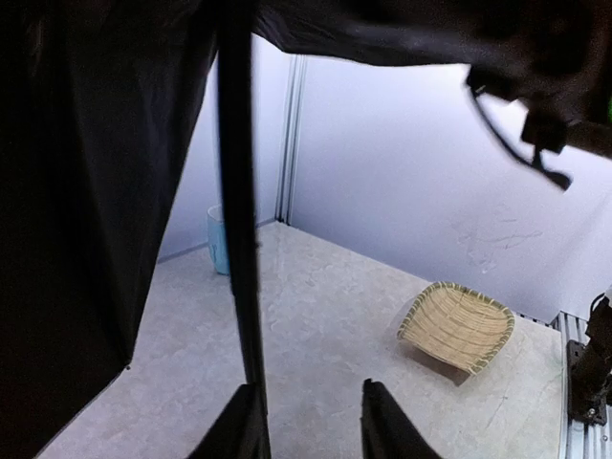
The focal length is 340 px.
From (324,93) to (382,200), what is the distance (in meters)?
0.292

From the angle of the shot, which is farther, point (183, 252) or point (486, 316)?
point (183, 252)

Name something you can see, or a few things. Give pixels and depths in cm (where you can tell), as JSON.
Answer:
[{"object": "thin black shaft", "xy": [237, 191]}, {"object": "pale blue mug", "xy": [218, 240]}, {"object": "woven straw mat", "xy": [458, 326], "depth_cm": 50.2}, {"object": "pale stone-look table", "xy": [325, 326], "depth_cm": 49.3}]

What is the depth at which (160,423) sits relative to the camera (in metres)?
0.294

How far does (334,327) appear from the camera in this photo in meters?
0.492

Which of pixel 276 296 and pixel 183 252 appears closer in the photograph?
pixel 276 296

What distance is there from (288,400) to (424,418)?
6.36 inches

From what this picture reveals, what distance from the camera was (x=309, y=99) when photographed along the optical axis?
2.610 feet

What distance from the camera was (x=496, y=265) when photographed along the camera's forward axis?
0.633 metres

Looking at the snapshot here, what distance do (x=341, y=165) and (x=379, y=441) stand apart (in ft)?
2.467

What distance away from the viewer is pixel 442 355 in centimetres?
41.2

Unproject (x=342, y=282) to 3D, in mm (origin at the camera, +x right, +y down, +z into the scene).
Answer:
(66, 97, 619)

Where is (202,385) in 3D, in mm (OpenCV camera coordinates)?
(-123, 183, 356)

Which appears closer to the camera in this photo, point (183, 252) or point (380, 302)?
point (380, 302)

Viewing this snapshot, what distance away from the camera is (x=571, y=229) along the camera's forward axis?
1.723 ft

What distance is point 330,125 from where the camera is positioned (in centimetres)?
78.4

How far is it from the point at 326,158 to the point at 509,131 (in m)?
0.430

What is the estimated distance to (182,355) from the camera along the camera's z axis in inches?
15.61
